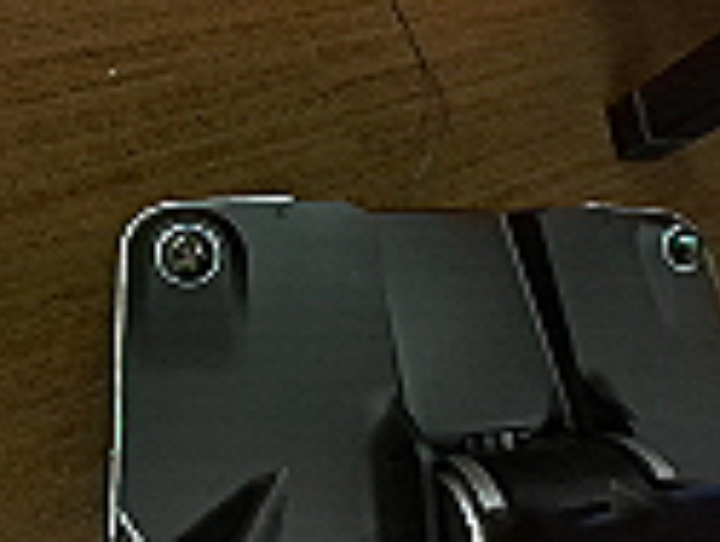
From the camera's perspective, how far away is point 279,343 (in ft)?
1.460

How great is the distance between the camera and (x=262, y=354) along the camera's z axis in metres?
0.439

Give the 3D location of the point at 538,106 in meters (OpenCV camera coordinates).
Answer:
(0.302, -0.278, 0.885)

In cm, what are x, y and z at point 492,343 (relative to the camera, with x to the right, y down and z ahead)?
(13.4, 7.3, 52.8)

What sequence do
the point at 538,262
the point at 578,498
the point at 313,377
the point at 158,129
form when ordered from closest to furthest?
1. the point at 578,498
2. the point at 313,377
3. the point at 538,262
4. the point at 158,129

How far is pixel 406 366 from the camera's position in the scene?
49.1 cm

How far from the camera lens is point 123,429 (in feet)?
1.314

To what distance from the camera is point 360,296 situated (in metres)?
0.473

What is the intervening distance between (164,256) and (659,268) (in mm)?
526

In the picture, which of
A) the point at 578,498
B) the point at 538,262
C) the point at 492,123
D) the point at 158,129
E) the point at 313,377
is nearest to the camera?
the point at 578,498

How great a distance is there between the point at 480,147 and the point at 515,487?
0.640 metres

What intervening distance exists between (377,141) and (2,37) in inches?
21.89

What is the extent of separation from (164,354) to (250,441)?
9.8 cm

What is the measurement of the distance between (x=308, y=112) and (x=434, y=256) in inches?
16.03

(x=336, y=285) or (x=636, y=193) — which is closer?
(x=336, y=285)

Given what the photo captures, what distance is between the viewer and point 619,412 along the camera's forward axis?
524mm

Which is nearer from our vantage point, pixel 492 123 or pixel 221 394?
pixel 221 394

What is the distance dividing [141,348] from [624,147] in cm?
86.0

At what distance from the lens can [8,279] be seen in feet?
1.620

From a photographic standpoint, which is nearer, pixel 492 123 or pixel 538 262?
pixel 538 262

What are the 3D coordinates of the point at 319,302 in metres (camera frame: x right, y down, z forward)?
(-0.035, 0.028, 0.463)

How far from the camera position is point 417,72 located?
880 millimetres

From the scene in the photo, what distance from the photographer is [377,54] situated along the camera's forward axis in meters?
0.870
